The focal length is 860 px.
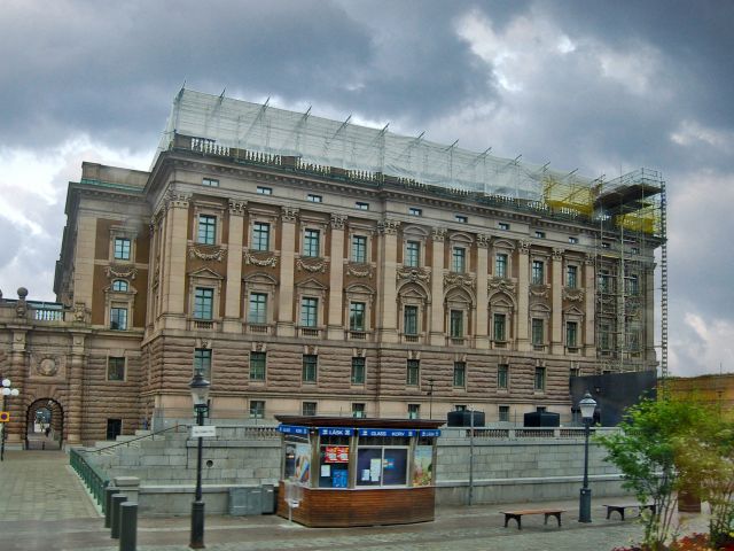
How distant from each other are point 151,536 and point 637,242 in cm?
5323

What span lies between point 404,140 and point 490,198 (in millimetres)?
7770

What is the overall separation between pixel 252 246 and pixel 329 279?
18.2 feet

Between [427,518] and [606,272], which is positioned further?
[606,272]

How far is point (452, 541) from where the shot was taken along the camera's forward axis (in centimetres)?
2620

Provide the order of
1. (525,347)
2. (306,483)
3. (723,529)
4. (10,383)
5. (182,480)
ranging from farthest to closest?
(525,347)
(10,383)
(182,480)
(306,483)
(723,529)

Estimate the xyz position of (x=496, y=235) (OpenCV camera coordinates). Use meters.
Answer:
(9.32, -2.86, 62.03)

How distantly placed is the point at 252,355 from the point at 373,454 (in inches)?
995

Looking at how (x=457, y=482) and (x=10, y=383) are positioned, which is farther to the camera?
(x=10, y=383)

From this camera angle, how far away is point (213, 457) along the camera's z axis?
36.1m

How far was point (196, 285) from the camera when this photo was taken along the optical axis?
5212 centimetres

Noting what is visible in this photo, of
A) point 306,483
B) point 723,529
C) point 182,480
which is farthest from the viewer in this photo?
point 182,480

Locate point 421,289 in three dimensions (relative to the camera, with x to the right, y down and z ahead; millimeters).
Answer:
(3723, 980, 58688)

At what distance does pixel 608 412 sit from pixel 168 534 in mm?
36311

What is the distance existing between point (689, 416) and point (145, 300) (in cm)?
4297

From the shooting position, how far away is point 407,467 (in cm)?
2977

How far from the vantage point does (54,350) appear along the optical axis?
55.1 m

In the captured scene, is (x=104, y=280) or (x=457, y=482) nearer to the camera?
(x=457, y=482)

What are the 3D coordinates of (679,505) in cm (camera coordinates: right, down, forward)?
(1177, 866, 3234)

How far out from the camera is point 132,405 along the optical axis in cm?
5700

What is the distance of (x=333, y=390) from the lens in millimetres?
55031

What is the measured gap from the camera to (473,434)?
3962 cm

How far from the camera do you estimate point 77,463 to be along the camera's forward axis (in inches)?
1540
